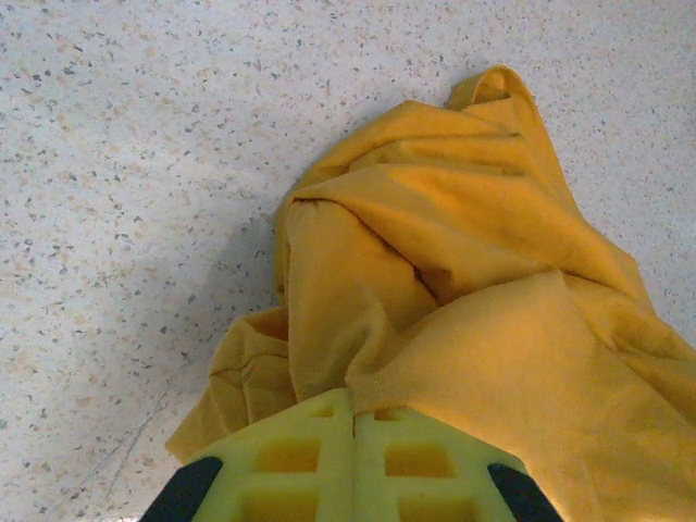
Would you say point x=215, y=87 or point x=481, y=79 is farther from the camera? point x=481, y=79
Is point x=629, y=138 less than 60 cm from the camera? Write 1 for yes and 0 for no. 1
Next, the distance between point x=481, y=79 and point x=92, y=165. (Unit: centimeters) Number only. 23
